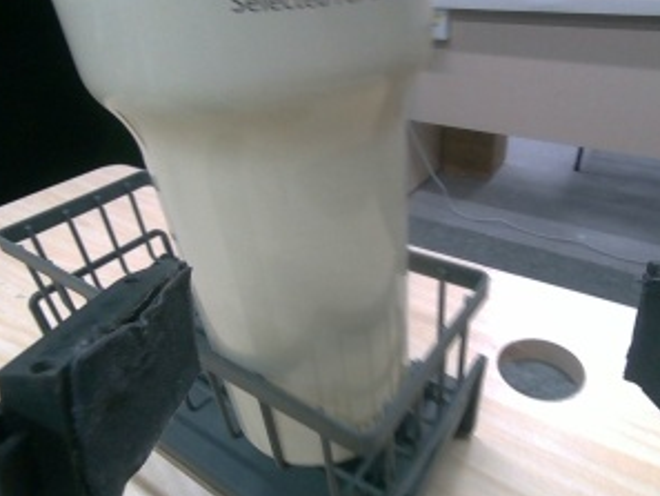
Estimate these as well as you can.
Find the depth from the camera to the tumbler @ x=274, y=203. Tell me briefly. Estimated at 12.6 cm.
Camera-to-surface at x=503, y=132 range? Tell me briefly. It's 149.7 cm away.
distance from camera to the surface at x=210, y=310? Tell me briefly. The surface at x=210, y=310 sits about 16.2 cm away.
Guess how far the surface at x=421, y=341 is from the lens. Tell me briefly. 31.2 cm from the camera.
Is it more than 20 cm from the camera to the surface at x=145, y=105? no
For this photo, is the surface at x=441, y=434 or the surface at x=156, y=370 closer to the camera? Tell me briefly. The surface at x=156, y=370 is nearer.
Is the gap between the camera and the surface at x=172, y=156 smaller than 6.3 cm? no
